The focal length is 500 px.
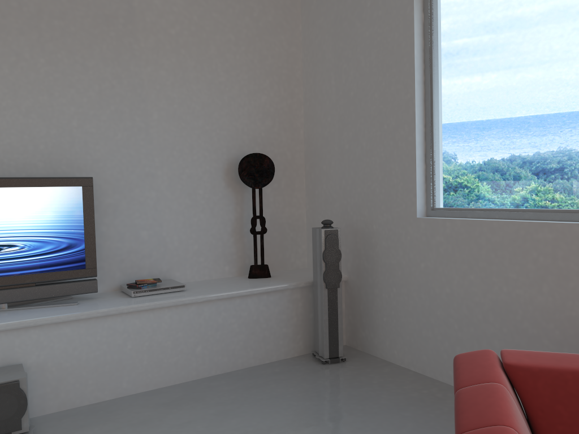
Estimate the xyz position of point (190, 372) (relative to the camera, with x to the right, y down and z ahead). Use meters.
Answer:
(-0.75, 1.19, 3.82)

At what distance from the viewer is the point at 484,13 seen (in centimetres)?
338

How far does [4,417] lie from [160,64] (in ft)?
9.34

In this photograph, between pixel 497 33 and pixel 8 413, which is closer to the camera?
pixel 8 413

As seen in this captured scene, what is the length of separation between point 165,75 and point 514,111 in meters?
2.76

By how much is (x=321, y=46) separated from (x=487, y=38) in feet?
5.75

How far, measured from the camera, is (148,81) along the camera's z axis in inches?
165

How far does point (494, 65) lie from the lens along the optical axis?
10.9ft

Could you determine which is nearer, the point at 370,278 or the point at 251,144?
the point at 370,278

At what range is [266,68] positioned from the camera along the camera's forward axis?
4.79 m

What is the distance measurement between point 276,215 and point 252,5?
6.51ft

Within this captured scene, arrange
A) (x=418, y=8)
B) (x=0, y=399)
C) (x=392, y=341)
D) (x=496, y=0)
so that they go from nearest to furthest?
(x=0, y=399), (x=496, y=0), (x=418, y=8), (x=392, y=341)

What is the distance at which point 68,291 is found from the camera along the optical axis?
145 inches

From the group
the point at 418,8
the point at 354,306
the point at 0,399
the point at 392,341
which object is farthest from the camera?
the point at 354,306

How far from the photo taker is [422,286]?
3.79 meters

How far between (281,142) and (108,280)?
6.71 feet

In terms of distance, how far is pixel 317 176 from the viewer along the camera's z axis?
4875 mm

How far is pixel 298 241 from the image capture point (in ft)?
16.5

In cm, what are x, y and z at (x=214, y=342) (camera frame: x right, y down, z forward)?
(-59, 98, 392)

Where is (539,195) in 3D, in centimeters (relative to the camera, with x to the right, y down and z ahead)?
(155, -13, 311)

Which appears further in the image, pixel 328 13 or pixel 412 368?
pixel 328 13

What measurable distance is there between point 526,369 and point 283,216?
3238 mm

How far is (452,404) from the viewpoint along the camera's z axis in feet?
10.7
